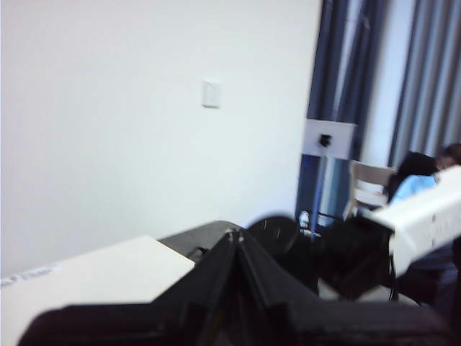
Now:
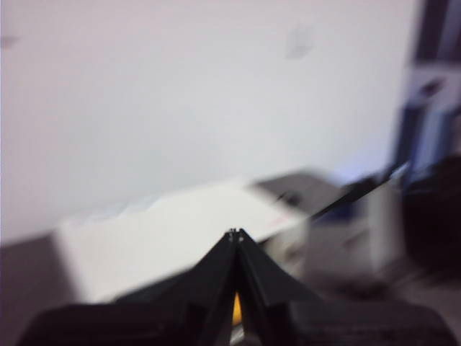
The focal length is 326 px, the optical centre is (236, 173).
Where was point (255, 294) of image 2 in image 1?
on the gripper
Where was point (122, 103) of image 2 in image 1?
[14, 160]
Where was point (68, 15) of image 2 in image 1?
out of view
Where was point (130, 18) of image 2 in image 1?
[27, 75]
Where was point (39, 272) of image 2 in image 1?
out of view
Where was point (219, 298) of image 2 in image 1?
on the gripper
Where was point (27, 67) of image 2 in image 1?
out of view
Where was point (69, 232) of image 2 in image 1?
out of view
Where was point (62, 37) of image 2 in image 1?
out of view
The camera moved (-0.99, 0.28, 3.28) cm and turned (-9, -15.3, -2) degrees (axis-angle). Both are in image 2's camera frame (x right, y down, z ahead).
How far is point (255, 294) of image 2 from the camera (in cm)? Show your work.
Same point in image 1: it moves with the camera, so can't triangulate
Depth: about 8.4 cm
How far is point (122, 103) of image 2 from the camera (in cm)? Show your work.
Same point in image 1: (14, 160)
Lens distortion: small
With the camera's turn undone = (14, 160) rotated by (9, 15.3, 2) degrees = (123, 107)
Parallax in y = 107 - 103 = 4 px, too small to triangulate
Depth: about 78.6 cm
